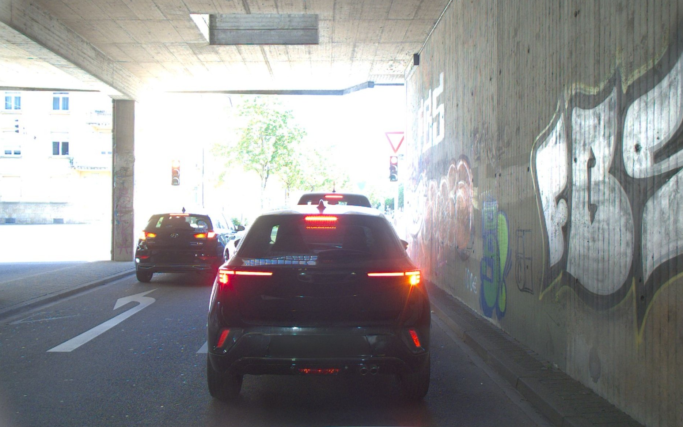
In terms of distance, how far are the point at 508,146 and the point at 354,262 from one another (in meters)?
3.57

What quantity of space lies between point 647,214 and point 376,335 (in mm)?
2044

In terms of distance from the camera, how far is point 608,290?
4601 mm

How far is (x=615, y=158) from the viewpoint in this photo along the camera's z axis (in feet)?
14.7

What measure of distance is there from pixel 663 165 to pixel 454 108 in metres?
6.29

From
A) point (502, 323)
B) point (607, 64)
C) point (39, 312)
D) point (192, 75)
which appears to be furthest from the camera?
point (192, 75)

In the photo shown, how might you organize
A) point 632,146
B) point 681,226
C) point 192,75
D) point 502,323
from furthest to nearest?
1. point 192,75
2. point 502,323
3. point 632,146
4. point 681,226

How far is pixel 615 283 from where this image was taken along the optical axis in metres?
4.49

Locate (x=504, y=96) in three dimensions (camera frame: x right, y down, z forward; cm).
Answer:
(201, -138, 725)

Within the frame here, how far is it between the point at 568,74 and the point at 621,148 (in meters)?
1.19

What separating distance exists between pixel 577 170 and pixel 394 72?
10.8 m

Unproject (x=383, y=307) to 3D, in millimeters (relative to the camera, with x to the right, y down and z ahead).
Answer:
(305, 647, 4277)

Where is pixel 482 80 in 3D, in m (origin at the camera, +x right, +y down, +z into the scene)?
(1.98, -1.78, 8.25)

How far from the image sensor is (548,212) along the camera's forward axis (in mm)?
5836

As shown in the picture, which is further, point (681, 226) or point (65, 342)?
point (65, 342)

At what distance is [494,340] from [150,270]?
7274 mm

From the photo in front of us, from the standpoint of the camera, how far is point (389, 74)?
15.7m

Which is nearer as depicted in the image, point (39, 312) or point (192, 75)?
point (39, 312)

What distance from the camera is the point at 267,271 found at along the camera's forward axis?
4318 millimetres

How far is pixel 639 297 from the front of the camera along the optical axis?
13.6 feet

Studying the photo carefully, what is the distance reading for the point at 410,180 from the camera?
15.0 meters

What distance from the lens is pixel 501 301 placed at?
7350 millimetres

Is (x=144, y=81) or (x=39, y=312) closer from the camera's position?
(x=39, y=312)
